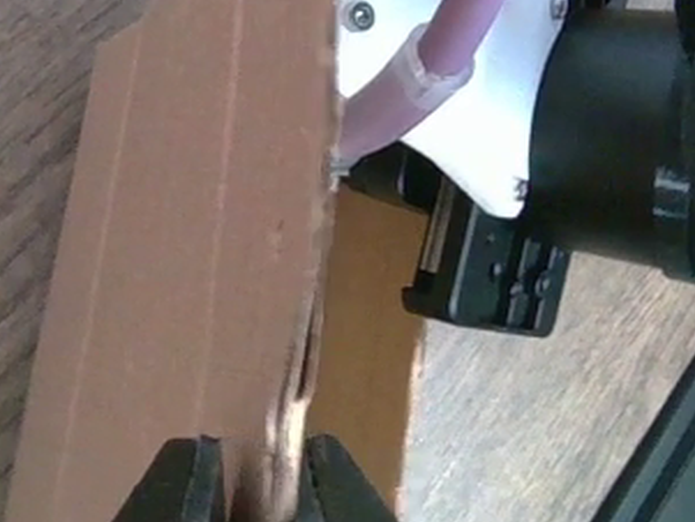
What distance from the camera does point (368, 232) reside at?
0.692ft

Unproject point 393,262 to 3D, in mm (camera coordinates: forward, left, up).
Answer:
(208, -10, 0)

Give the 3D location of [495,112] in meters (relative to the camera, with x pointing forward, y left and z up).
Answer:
(0.182, -0.029, 0.030)

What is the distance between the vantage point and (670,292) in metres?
0.400

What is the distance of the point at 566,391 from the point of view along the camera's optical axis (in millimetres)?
364

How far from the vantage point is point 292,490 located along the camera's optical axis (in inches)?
3.27

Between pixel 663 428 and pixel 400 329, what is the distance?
0.226 metres

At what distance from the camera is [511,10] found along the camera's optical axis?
0.605 ft

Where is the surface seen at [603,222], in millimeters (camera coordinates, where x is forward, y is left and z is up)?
(191, -52, 8)

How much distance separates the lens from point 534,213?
0.199 m

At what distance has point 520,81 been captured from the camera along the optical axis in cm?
18.8

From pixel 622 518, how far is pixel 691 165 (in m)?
0.296

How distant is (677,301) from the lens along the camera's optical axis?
0.402m

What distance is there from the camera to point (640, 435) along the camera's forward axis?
0.386 meters

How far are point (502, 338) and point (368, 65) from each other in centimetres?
21.0

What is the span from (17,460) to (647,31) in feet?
0.625
